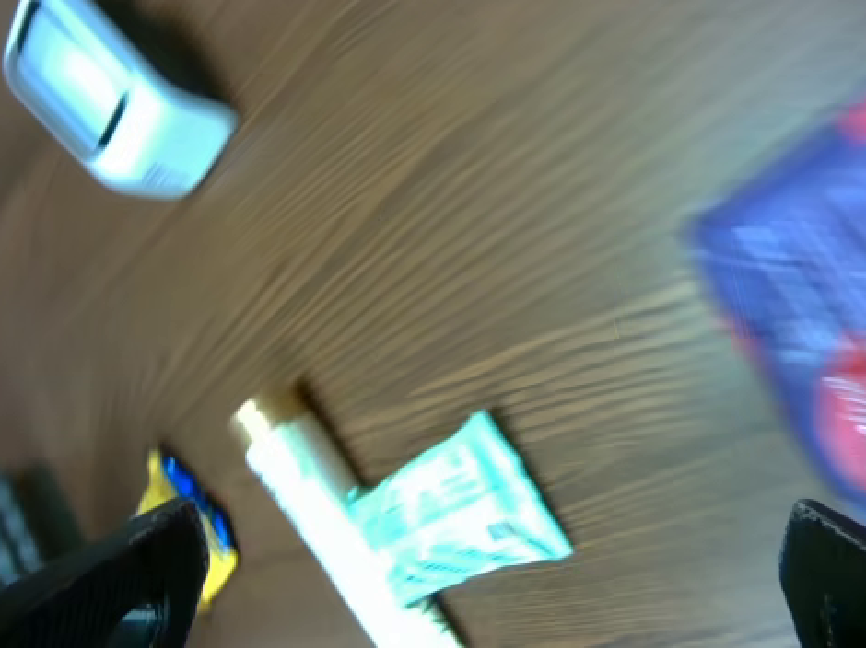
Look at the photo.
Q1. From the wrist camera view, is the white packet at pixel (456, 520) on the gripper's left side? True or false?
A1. true

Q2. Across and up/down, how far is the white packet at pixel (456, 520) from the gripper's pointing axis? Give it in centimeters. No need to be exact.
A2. 2 to the left; 18 down

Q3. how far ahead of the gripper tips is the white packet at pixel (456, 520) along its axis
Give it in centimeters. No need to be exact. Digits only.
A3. 19

